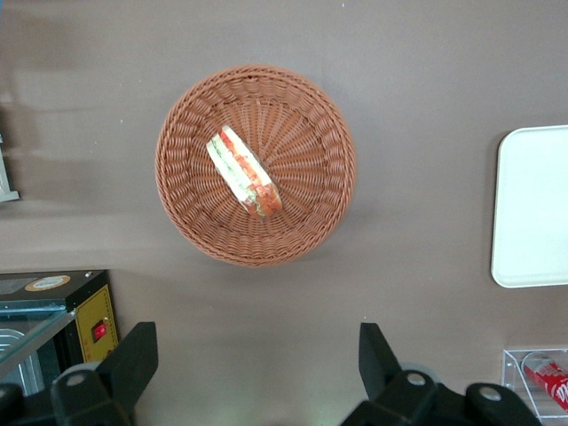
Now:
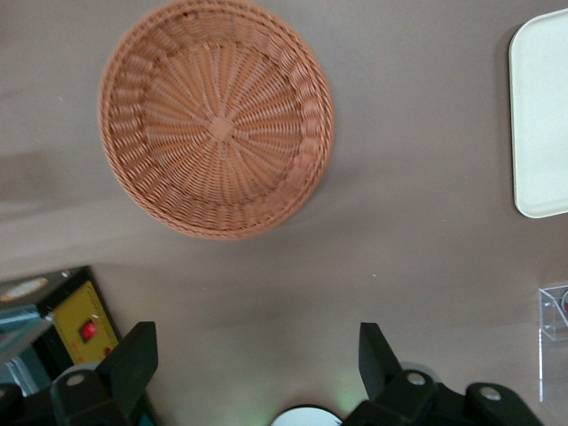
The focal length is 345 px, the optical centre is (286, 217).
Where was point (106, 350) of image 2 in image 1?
[108, 351]
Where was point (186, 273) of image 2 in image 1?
[197, 291]
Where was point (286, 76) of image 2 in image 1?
[319, 137]
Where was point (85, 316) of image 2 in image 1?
[98, 316]
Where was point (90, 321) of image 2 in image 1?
[102, 322]
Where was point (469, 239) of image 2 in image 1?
[450, 297]
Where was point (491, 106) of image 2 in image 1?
[480, 189]
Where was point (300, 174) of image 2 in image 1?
[318, 220]
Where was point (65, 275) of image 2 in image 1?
[87, 276]
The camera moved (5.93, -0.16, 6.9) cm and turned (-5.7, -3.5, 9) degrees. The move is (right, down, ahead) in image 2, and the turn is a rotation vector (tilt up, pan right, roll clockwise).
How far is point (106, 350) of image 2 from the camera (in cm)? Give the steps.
Match in image 1: (108, 351)
Lens distortion: small
Without the rotation = (108, 351) rotated by (5.7, 3.5, -9) degrees = (158, 333)
Shift in x = 158 - 106 = 52 px
Pixels from centre = 158 - 286 = -128 px
Depth = (focal length * move right - pixels from centre * move ahead) / shift = (345 * 5.93 - (-128) * 6.9) / 52 = (2045.85 - (-883.2)) / 52 = 2929.05 / 52 = 56.3 cm
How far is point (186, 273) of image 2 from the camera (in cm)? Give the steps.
Match in image 1: (197, 291)
Lens distortion: small
Without the rotation = (197, 291) rotated by (5.7, 3.5, -9) degrees = (230, 266)
Shift in x = 230 - 186 = 44 px
Pixels from centre = 230 - 286 = -56 px
Depth = (focal length * move right - pixels from centre * move ahead) / shift = (345 * 5.93 - (-56) * 6.9) / 44 = (2045.85 - (-386.4)) / 44 = 2432.25 / 44 = 55.3 cm
